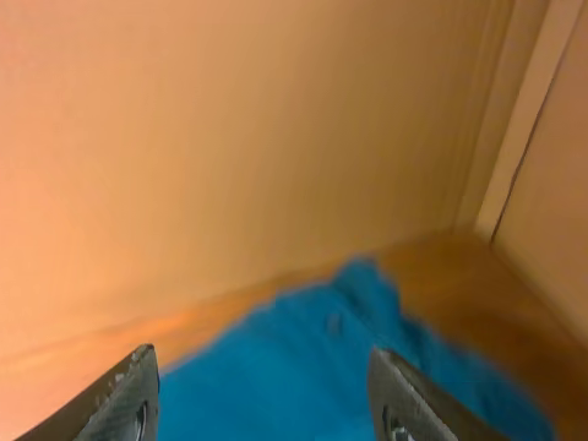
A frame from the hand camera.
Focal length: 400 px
- how far past the point at (263, 31) is the point at (386, 132), depth-wise
I need it in cm.
= 10.6
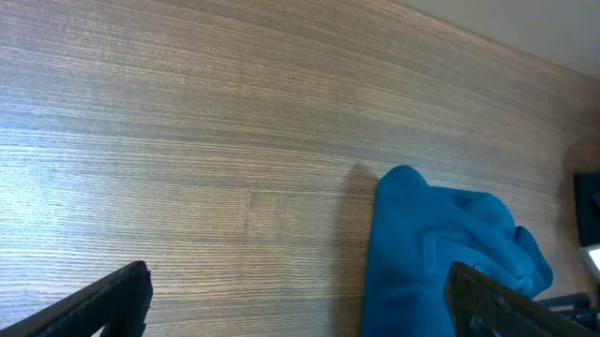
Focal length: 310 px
- how far past the point at (139, 60) is the point at (399, 199), depth-wise
I need it in cm.
= 5.0
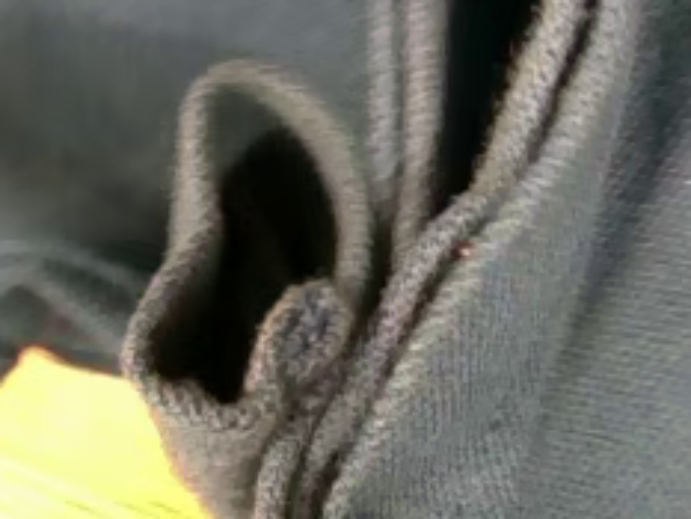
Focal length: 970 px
- how far past the point at (280, 185) is the point at (665, 517), depth-wise
I need it in cm.
= 2.5
